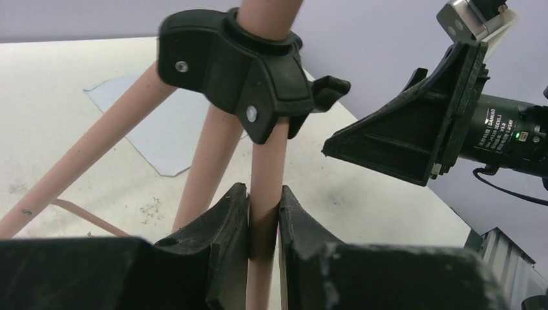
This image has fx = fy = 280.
Of the spot at pixel x=443, y=197 and the pink leg tube near x=265, y=162, the one sitting further away is the spot at pixel x=443, y=197.
Out of the spot at pixel x=92, y=92 and the black hub near x=240, y=72, the one further from the camera is the spot at pixel x=92, y=92.
Seen from the camera, the spot at pixel x=135, y=39 lies at a depth of 54cm.
Between the spot at pixel x=370, y=51 and the spot at pixel x=297, y=101, the nearer to the camera turns out to be the spot at pixel x=297, y=101.
From the lens, the spot at pixel x=457, y=65 is about 18cm away.
The actual distance between the black hub near x=240, y=72 and the pink leg tube near x=265, y=162 is close to 4cm.
As far as I can tell, the spot at pixel x=50, y=41 is 46cm from the camera.
